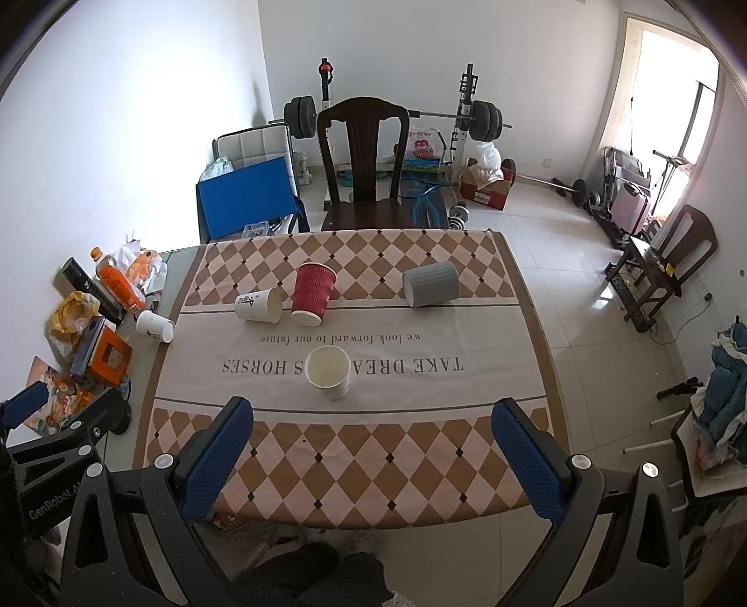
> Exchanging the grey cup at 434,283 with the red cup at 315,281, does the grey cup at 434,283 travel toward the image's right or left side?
left
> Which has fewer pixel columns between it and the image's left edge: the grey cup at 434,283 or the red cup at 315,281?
the red cup
